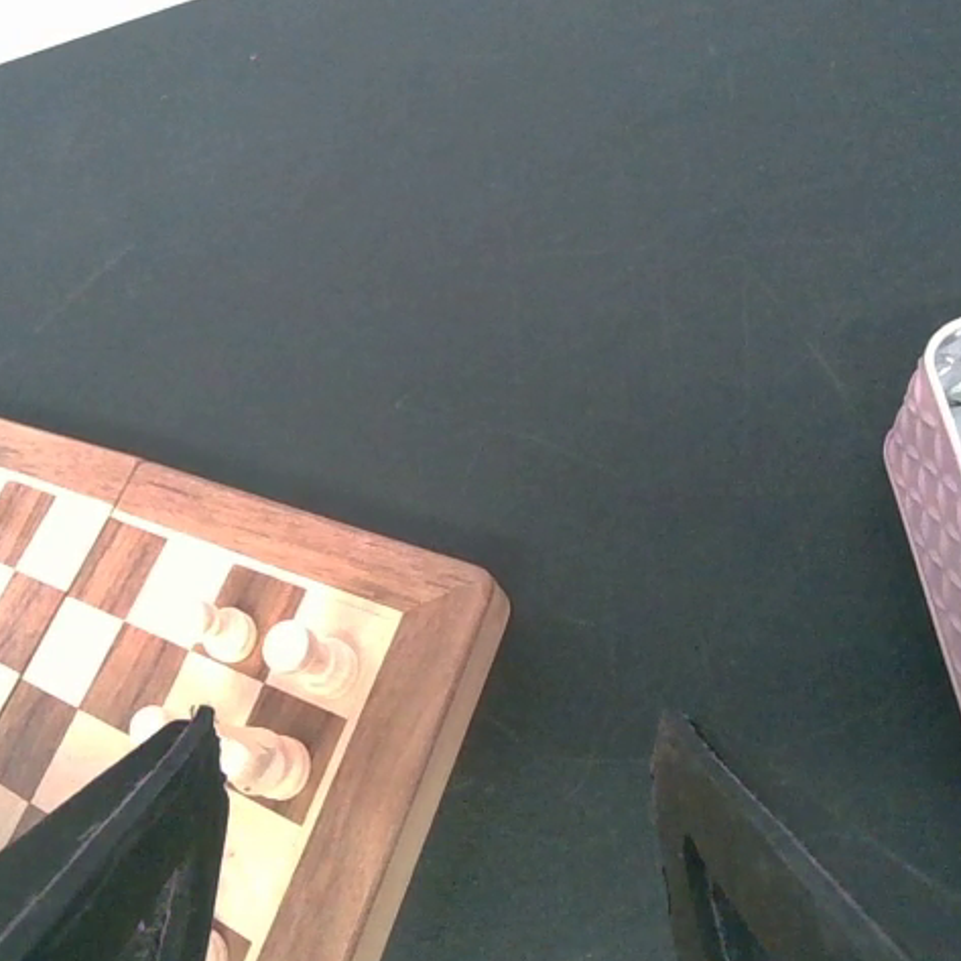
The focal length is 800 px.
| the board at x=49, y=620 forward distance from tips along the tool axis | 0.151 metres. |
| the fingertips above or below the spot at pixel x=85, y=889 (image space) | Above. |
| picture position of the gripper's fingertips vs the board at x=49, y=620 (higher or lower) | Lower. |
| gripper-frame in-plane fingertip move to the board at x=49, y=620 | Left: 0.131 metres, down: 0.089 metres. |
